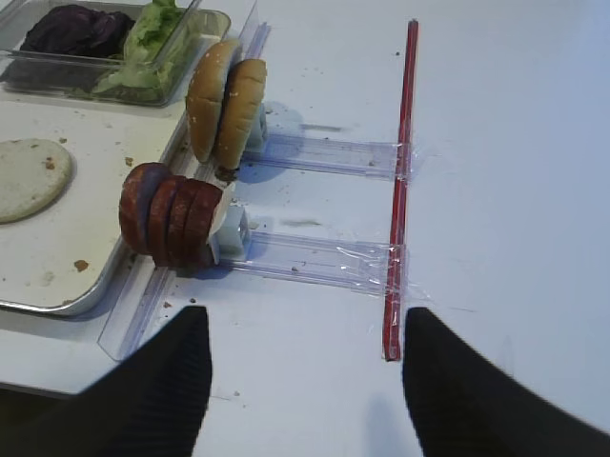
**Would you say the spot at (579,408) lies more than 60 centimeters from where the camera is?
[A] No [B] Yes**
[A]

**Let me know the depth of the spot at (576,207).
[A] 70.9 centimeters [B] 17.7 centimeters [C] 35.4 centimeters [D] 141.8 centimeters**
[C]

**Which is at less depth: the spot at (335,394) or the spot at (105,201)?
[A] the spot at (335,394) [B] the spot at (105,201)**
[A]

